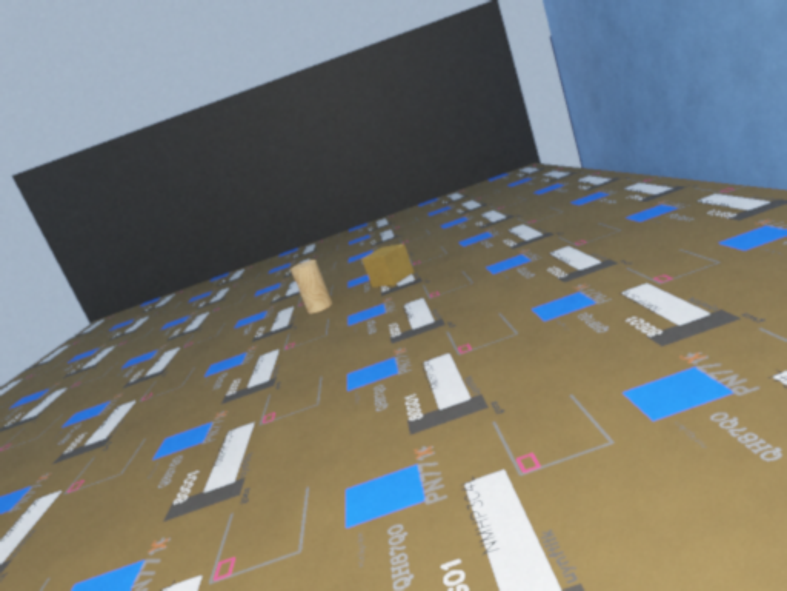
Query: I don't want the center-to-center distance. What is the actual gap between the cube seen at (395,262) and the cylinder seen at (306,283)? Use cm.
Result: 6 cm.
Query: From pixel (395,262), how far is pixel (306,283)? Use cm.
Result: 12 cm.
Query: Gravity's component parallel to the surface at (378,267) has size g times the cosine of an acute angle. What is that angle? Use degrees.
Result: 1 degree.
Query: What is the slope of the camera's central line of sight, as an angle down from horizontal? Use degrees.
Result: 16 degrees.
